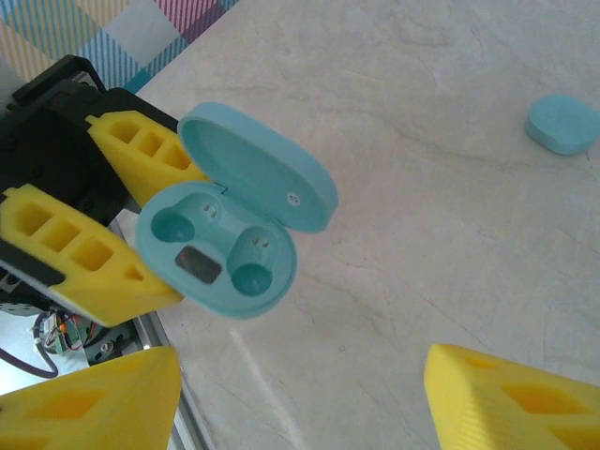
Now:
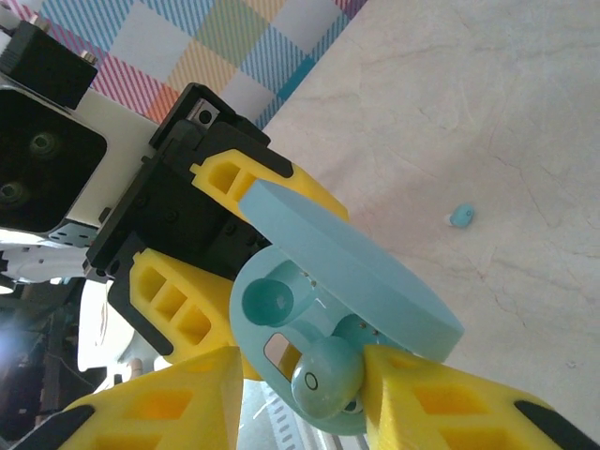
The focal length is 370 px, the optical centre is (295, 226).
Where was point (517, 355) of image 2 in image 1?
[307, 346]
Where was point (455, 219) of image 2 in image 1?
hidden
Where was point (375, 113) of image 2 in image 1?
hidden
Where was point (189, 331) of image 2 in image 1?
moved
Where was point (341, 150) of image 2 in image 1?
hidden
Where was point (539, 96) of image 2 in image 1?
[331, 142]
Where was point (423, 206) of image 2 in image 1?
hidden
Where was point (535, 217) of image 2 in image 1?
[324, 236]
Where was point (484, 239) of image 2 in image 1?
hidden
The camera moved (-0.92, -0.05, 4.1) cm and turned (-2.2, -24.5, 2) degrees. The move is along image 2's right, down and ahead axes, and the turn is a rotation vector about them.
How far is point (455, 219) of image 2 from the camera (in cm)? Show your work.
Match in image 1: hidden, so can't triangulate
Depth ≈ 34.5 cm
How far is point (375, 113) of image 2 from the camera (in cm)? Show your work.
Match in image 1: hidden, so can't triangulate
Depth ≈ 46.8 cm
